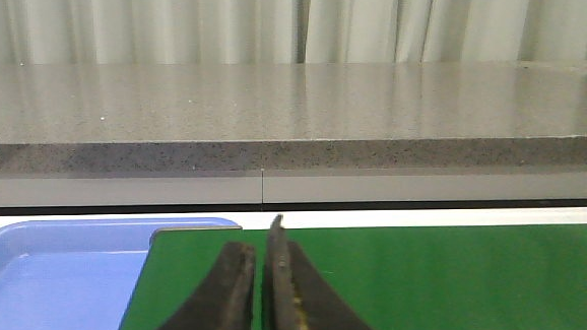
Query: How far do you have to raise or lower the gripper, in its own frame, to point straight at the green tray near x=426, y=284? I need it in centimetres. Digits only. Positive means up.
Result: -13.7
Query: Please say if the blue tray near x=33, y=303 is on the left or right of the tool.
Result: left
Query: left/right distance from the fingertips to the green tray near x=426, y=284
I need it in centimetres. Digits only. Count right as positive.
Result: 12.0
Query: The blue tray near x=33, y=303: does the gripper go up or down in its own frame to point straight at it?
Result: down
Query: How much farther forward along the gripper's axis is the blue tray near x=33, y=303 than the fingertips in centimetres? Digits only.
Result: 28.3
